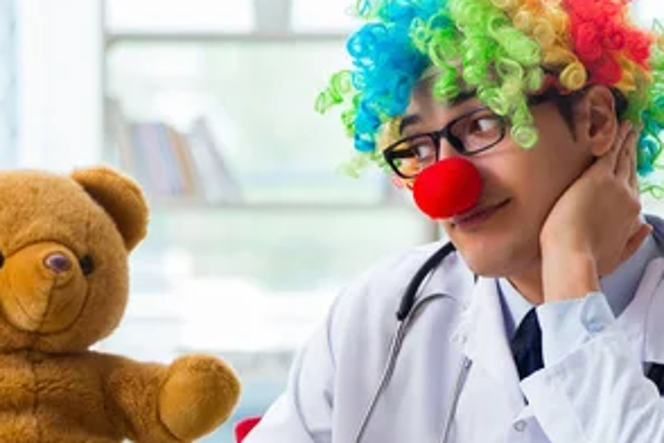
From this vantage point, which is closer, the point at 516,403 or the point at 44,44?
the point at 516,403

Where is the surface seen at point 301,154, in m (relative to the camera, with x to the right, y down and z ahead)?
(-0.08, -0.17, 4.18)

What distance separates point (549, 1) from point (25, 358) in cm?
68

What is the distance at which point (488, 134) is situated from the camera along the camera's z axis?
1.77m

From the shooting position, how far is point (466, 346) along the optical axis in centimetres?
194

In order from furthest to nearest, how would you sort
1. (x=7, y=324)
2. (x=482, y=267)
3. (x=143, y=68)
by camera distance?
(x=143, y=68) > (x=482, y=267) > (x=7, y=324)

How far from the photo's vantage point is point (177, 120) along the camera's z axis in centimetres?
407

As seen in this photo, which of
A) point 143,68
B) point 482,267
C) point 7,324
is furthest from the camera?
point 143,68

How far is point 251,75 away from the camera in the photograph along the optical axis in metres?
4.14

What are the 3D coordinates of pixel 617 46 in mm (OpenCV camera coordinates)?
(302, -185, 1799)

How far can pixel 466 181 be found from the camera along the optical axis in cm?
173

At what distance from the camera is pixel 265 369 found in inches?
158

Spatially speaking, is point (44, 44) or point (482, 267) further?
point (44, 44)

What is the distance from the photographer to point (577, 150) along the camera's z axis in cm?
181

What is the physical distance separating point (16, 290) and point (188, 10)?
9.23 feet

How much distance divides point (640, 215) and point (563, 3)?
0.84ft

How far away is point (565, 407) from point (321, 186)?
8.35ft

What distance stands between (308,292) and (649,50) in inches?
94.6

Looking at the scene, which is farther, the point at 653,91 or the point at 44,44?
the point at 44,44

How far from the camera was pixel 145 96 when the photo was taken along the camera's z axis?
13.4 ft

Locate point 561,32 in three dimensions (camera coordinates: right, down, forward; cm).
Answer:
(24, -20, 176)

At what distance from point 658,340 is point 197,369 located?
0.58 m

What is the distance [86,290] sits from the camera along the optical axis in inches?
56.4
